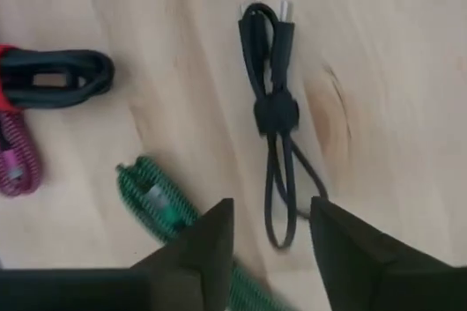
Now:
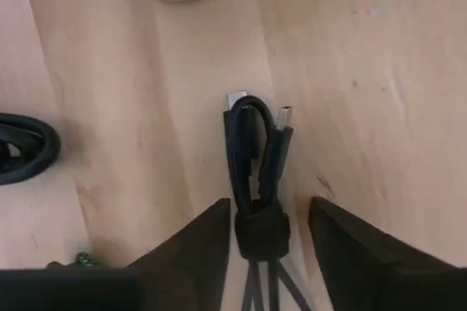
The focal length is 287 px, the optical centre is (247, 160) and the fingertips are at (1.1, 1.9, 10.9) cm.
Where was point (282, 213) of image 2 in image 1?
[291, 99]
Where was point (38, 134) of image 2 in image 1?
[95, 61]
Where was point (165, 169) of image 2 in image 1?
[197, 82]
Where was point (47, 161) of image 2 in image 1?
[104, 82]
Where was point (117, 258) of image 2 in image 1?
[168, 165]
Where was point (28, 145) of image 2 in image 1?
[89, 68]
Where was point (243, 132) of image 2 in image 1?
[255, 36]
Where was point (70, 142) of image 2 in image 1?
[120, 71]
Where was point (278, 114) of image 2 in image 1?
[280, 7]
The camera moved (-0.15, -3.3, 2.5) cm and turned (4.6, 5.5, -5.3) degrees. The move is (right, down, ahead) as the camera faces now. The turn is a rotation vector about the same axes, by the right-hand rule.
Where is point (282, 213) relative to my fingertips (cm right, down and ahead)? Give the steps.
In image 1: (291, 99)
Lens distortion: small
Corrected for the turn = (291, 99) rotated by (-4.6, -5.5, 5.3) degrees = (267, 126)
Shift in y = 126 - 213 = -87 px
Pixels from centre = 126 - 160 = -34 px
Depth = (focal length × move down - pixels from centre × move ahead) / shift = (287 × (-3.3) - (-34) × 2.5) / (-87) = (-947.1 - (-85)) / (-87) = -862.1 / (-87) = 9.9 cm
Right of the camera = (x - centre x) × depth / focal length = (282 - 247) × 9.9 / 287 = 1.2 cm
Down from the camera = (y - centre y) × depth / focal length = (213 - 160) × 9.9 / 287 = 1.8 cm
From the fingertips = (right, down, depth) - fingertips = (1.2, 1.8, 9.9) - (1.1, 1.9, 10.9) = (0.1, -0.1, -1.0) cm
Would the fingertips close on that exact spot? yes
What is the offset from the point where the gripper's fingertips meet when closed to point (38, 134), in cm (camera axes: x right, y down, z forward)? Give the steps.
In image 1: (95, 61)
Lens distortion: small
Corrected for the turn = (95, 61) rotated by (-4.6, -5.5, 5.3) degrees = (72, 66)
Shift in y = 66 - 134 = -68 px
Pixels from centre = 66 - 160 = -94 px
Depth = (focal length × move down - pixels from centre × move ahead) / shift = (287 × (-3.3) - (-94) × 2.5) / (-68) = (-947.1 - (-235)) / (-68) = -712.1 / (-68) = 10.5 cm
Right of the camera = (x - centre x) × depth / focal length = (38 - 247) × 10.5 / 287 = -7.6 cm
Down from the camera = (y - centre y) × depth / focal length = (134 - 160) × 10.5 / 287 = -1.0 cm
From the fingertips = (right, down, depth) - fingertips = (-7.6, -1.0, 10.5) - (1.1, 1.9, 10.9) = (-8.7, -2.9, -0.4) cm
Would the fingertips close on that exact spot? no
